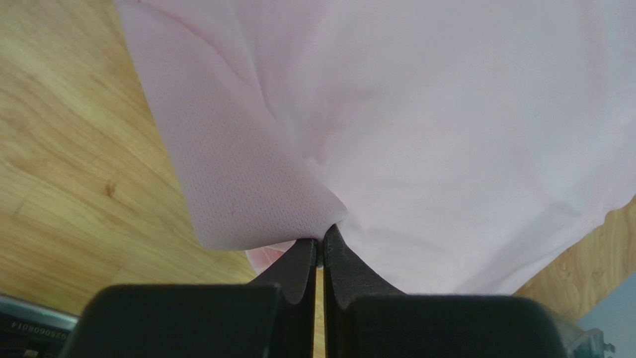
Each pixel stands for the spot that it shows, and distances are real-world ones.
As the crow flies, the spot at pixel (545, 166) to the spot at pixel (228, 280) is 35.6 centimeters.
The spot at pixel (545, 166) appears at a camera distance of 36.0 centimeters.
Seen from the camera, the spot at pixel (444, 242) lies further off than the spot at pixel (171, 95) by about 18.1 centimeters.
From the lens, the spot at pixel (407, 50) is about 22.4 centimeters away.
